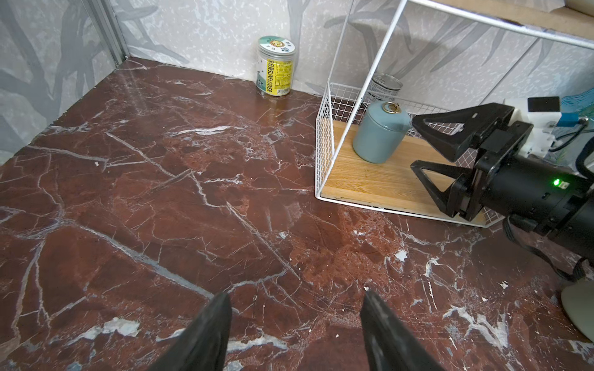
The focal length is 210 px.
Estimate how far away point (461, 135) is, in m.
0.208
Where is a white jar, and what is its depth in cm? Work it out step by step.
Location: (277, 52)
Edges: (256, 64), (293, 67)
Apparent size = √((293 - 256)² + (67 - 64)²) = 37 px
True size ≈ 7.9 cm
Distance = focal length · true size / apparent size = 210 · 7.9 / 37 = 44.8 cm
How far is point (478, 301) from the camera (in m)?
0.282
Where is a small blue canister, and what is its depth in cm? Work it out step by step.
Location: (384, 126)
Edges: (362, 118), (398, 144)
Apparent size = √((398 - 362)² + (144 - 118)²) = 44 px
True size ≈ 7.1 cm
Distance = focal length · true size / apparent size = 210 · 7.1 / 44 = 33.9 cm
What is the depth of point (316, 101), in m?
0.495
